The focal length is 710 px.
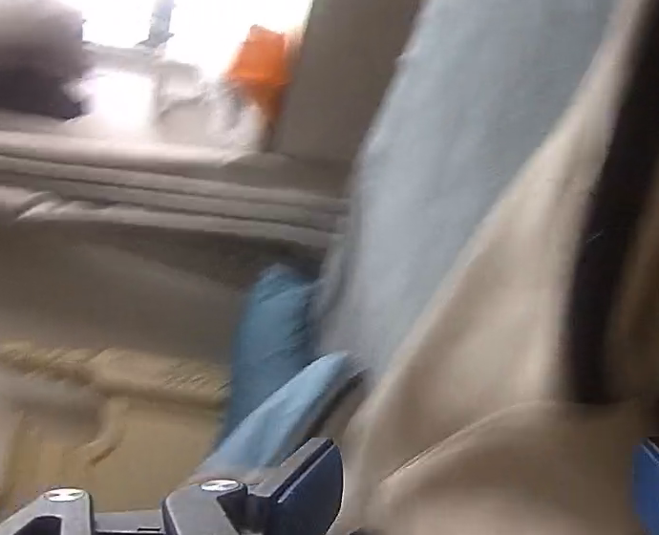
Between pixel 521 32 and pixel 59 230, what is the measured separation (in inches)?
60.25

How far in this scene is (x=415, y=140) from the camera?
2.740ft

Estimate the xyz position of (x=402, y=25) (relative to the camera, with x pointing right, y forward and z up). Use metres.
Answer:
(0.150, 1.553, 0.551)

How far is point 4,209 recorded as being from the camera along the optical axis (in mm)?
1768

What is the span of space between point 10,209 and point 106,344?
440mm

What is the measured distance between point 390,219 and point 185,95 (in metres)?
1.687

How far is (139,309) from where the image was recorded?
1.862 meters

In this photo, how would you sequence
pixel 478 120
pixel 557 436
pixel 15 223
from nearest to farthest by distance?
pixel 557 436 < pixel 478 120 < pixel 15 223

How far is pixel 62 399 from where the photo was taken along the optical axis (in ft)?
5.527

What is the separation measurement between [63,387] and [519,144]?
148.9cm

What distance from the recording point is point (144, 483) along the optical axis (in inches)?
61.15

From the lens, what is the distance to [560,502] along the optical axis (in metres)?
0.116

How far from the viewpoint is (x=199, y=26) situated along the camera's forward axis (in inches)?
90.77

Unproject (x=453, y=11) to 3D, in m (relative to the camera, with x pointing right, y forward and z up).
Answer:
(0.132, 0.769, 0.293)

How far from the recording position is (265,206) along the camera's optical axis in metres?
1.816

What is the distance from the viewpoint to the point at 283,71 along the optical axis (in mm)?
1783

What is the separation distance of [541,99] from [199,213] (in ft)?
4.557

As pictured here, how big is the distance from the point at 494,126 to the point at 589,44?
15.8 centimetres

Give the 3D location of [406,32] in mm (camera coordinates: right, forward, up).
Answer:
(160, 1565, 537)

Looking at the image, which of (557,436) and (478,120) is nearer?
(557,436)

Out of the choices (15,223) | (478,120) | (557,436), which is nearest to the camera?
(557,436)
